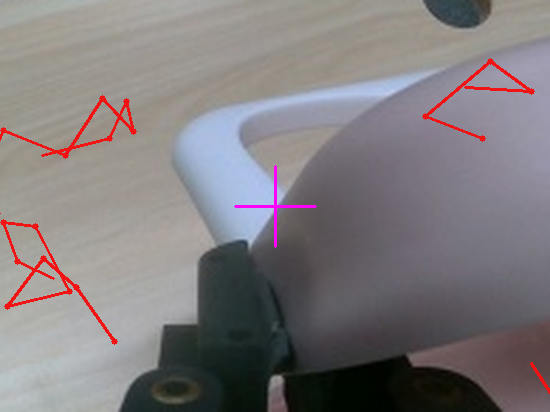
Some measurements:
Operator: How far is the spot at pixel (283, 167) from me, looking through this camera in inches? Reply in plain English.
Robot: The spot at pixel (283, 167) has a depth from the camera of 14.5 in.
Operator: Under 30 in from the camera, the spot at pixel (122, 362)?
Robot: Yes
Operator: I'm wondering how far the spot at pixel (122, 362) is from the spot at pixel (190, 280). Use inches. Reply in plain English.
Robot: As the crow flies, the spot at pixel (190, 280) to the spot at pixel (122, 362) is 2.3 in.
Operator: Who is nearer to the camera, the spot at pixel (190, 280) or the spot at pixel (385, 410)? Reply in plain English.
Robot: The nearer to the camera, of the spot at pixel (190, 280) and the spot at pixel (385, 410), is the spot at pixel (385, 410).
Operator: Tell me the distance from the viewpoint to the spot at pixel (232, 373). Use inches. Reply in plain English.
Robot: Looking through the camera, the spot at pixel (232, 373) is about 3.0 in away.
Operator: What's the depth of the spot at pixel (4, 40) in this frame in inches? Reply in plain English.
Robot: The spot at pixel (4, 40) appears at a camera distance of 14.3 in.
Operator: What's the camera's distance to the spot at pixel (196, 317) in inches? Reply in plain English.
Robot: Relative to the camera, the spot at pixel (196, 317) sits at a depth of 12.9 in.
